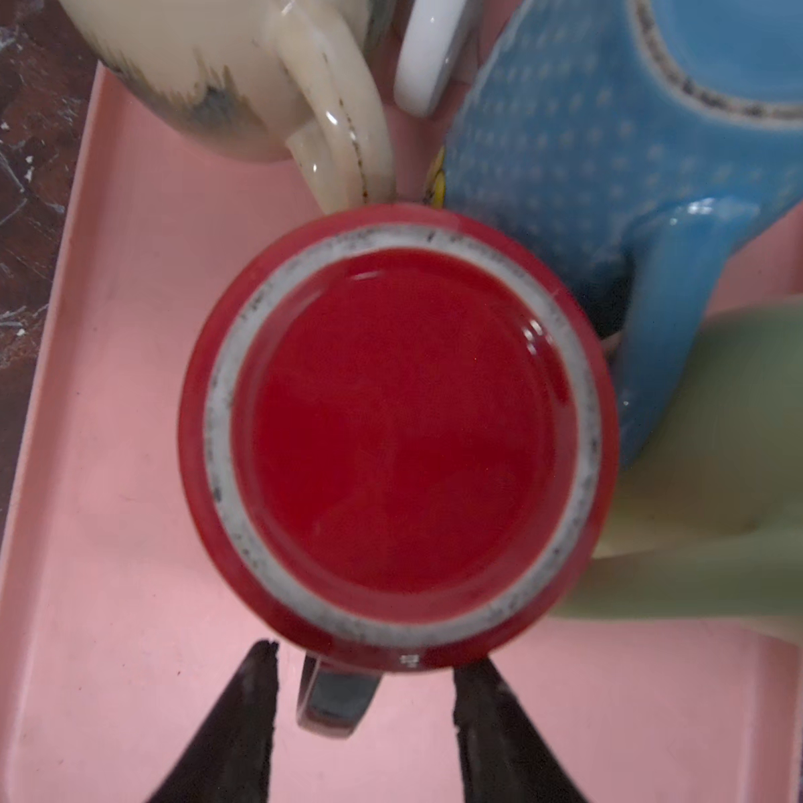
Please work out how wide the red mug near column 400, row 408 is. Say it as you would aloud.
Eight centimetres
What's the camera depth reading for the red mug near column 400, row 408? Say it as you would aloud.
Eight centimetres
Can you see whether the beige mug near column 253, row 73 or the pink tray is farther from the camera?
The pink tray
